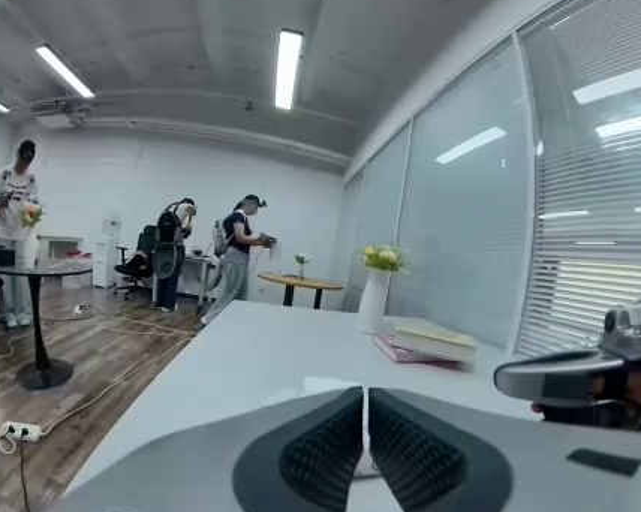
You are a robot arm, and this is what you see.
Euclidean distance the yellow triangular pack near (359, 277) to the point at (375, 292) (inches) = not in this picture
